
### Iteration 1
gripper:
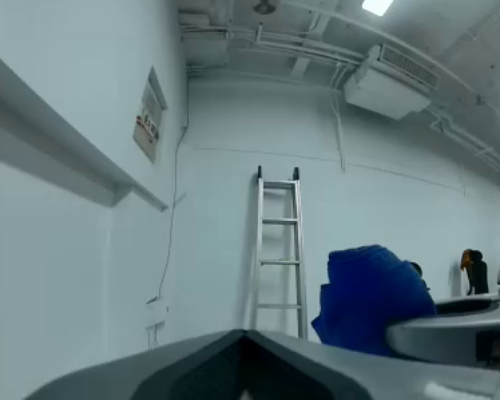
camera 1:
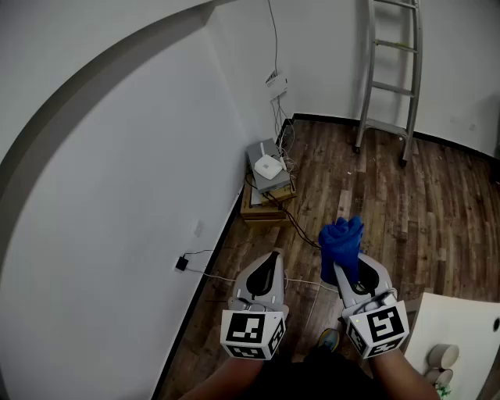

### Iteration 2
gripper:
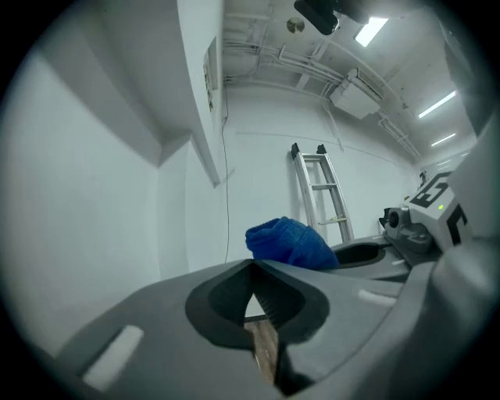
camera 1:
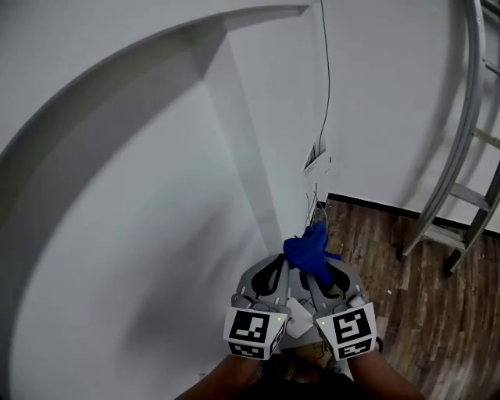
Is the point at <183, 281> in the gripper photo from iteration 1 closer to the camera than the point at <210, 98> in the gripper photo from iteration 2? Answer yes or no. no
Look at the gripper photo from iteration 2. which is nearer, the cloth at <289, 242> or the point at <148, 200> cloth at <289, 242>
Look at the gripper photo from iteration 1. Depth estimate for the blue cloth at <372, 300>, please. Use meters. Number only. 0.12
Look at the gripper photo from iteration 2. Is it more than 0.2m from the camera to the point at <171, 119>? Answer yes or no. yes
